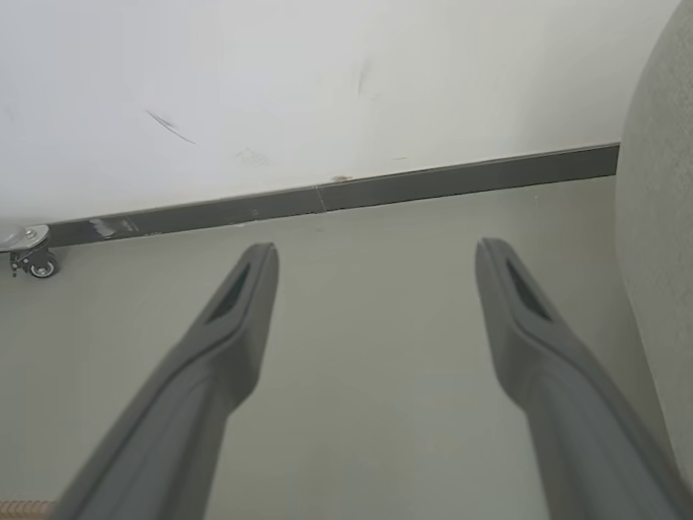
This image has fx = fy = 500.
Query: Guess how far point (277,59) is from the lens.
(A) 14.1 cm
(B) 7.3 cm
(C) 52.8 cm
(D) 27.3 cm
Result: (C)
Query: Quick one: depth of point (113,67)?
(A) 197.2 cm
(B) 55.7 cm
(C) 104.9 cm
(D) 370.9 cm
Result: (B)
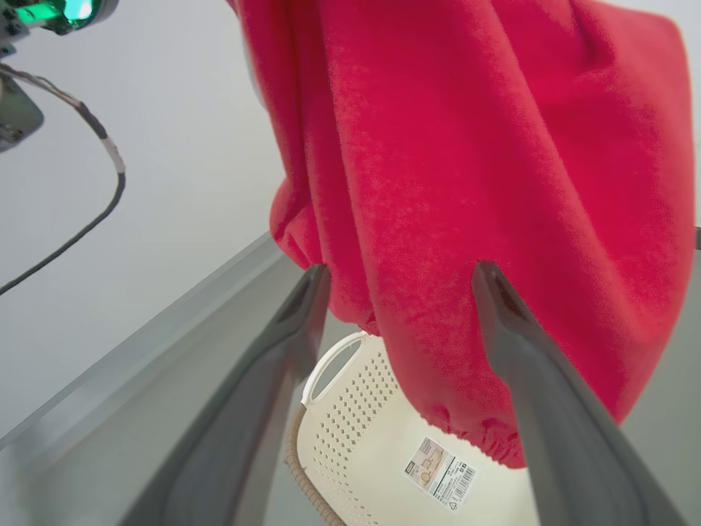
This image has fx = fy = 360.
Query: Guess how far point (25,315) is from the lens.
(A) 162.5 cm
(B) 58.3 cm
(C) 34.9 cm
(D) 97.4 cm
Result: (B)
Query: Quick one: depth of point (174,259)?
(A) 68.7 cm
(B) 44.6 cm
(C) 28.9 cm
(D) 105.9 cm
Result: (A)
